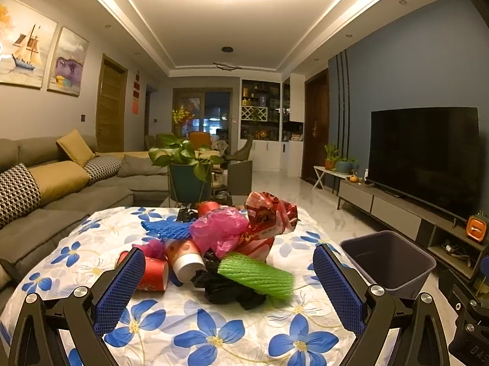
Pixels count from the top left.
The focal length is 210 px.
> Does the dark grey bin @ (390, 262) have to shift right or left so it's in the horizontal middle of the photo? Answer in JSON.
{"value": "left"}
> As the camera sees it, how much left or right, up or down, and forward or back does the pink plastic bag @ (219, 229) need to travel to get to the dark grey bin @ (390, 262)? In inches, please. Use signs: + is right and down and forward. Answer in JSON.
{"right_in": 20.2, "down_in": 6.0, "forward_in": 4.4}
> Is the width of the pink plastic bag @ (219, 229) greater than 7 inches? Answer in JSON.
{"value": false}
